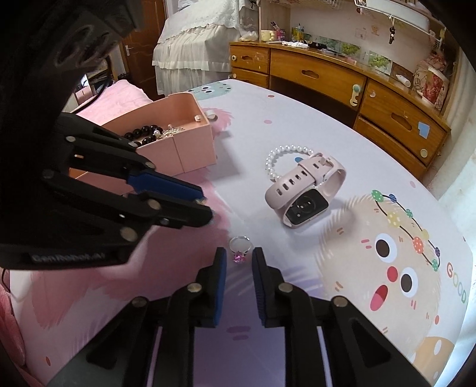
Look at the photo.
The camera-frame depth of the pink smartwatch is 4.3 inches.
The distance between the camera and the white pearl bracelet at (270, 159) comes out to 7.3 inches.
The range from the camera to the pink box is 6.5 inches.
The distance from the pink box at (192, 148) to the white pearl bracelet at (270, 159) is 3.2 inches.
